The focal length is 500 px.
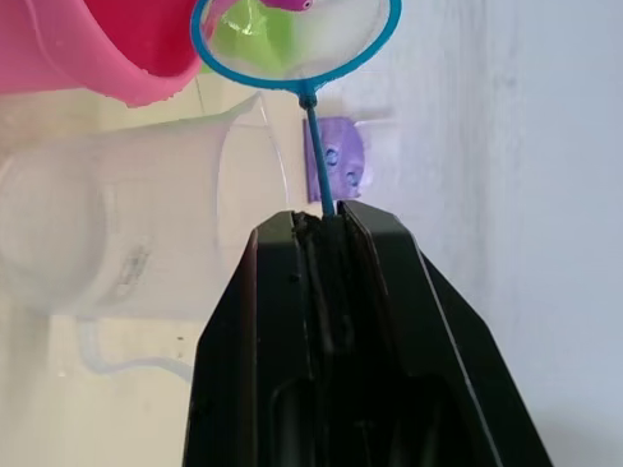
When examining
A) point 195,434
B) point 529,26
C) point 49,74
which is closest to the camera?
point 195,434

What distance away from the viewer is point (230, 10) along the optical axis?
0.167 m

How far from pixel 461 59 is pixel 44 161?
59.9cm

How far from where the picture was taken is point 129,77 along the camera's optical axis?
5.95 inches

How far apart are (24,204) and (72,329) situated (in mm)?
61

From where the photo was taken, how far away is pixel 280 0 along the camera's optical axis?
16.9cm

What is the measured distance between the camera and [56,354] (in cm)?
21.4

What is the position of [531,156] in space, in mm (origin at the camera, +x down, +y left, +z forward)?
(-105, -296, 685)

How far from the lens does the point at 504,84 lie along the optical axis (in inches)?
26.25

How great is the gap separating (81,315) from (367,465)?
7.50 inches

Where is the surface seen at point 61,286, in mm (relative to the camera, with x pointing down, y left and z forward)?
(22, 106, 206)

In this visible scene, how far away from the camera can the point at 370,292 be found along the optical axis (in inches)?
2.63

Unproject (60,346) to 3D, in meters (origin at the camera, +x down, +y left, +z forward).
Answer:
(0.050, 0.111, 0.215)

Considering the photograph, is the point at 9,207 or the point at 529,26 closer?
the point at 9,207

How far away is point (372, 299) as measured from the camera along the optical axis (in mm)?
66

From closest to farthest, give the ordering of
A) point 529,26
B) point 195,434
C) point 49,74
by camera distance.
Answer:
point 195,434 → point 49,74 → point 529,26

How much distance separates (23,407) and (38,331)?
0.102 ft

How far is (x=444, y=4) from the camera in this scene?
25.87 inches

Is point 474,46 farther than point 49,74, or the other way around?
point 474,46

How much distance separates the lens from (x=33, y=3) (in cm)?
11.8

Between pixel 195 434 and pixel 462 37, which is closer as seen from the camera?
pixel 195 434

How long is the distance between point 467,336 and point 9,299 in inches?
7.56
